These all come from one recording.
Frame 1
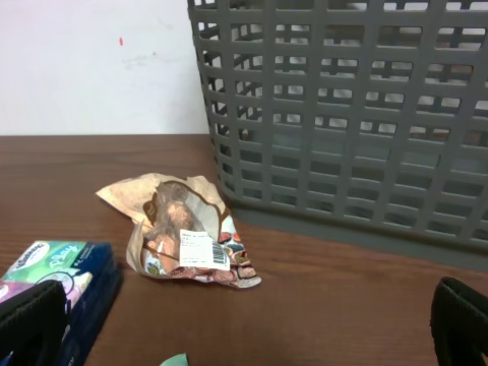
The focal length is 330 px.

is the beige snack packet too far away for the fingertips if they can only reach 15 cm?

yes

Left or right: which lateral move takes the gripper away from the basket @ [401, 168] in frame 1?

left

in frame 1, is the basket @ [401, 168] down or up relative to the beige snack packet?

up

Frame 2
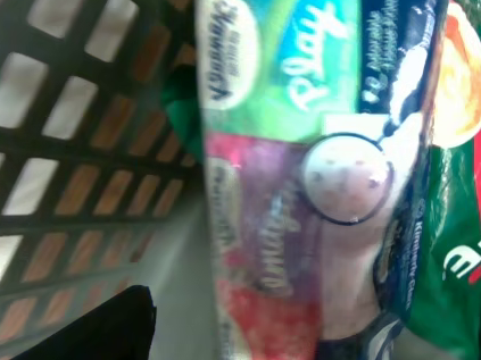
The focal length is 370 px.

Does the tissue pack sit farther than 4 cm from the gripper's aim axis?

no

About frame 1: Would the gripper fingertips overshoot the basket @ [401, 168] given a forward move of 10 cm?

no

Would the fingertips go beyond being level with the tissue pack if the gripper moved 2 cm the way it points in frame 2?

no

